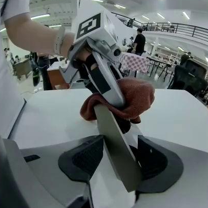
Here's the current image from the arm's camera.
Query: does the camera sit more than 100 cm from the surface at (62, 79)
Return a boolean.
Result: True
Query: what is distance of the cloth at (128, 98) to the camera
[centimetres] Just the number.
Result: 11.5
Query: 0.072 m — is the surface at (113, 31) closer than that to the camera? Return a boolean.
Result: False
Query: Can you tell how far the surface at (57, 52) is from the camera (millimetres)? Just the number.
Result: 169
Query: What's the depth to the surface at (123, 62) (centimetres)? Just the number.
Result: 186.3
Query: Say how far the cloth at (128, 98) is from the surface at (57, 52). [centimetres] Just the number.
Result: 21.2
